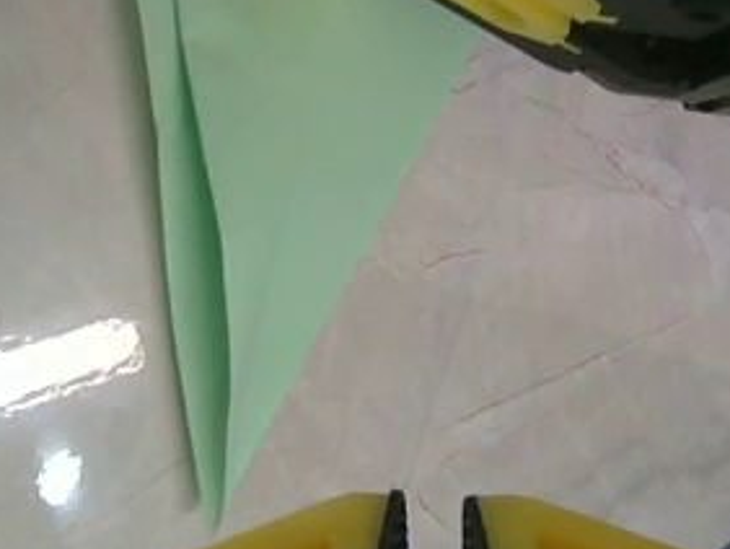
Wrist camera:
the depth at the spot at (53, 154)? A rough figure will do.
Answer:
The spot at (53, 154) appears at a camera distance of 14 cm.
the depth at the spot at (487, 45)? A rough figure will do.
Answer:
The spot at (487, 45) appears at a camera distance of 20 cm.
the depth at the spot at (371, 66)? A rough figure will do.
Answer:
The spot at (371, 66) appears at a camera distance of 18 cm.
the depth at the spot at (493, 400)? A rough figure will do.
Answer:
The spot at (493, 400) appears at a camera distance of 23 cm.
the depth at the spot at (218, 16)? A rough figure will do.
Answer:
The spot at (218, 16) appears at a camera distance of 16 cm.
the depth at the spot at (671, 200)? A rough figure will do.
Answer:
The spot at (671, 200) appears at a camera distance of 27 cm.
